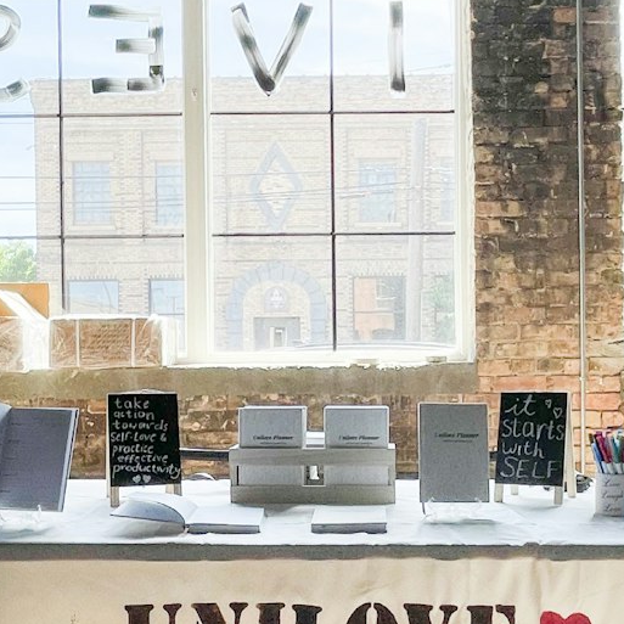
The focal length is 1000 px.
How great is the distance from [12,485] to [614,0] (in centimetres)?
306

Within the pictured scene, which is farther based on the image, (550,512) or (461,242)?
(461,242)

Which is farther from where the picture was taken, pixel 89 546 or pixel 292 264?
pixel 292 264

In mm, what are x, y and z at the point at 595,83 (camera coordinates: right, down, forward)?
(1131, -908, 4000)

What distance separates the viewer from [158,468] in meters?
2.43

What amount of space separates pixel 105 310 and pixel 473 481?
8.30ft

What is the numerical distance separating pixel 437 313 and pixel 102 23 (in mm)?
1889

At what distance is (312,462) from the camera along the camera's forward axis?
237 cm

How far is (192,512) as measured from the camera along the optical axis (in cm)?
220

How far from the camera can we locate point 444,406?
2.20 meters

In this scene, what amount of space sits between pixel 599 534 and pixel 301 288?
2.46m

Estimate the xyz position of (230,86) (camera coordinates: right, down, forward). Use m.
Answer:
(-0.34, -0.96, 4.39)

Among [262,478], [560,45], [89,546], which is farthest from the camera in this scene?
[560,45]

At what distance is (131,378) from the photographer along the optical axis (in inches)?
162

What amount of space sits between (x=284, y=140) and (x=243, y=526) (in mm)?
2577

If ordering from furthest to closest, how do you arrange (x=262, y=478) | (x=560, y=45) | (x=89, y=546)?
(x=560, y=45) > (x=262, y=478) > (x=89, y=546)

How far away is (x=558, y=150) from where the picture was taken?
4000 mm

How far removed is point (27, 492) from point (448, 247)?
2.50 meters

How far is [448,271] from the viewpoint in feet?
14.0

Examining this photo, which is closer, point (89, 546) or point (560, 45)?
point (89, 546)

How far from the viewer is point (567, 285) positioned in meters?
3.97

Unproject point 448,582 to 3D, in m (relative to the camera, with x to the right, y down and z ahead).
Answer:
(0.27, 0.53, 1.93)

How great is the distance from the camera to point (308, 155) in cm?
435
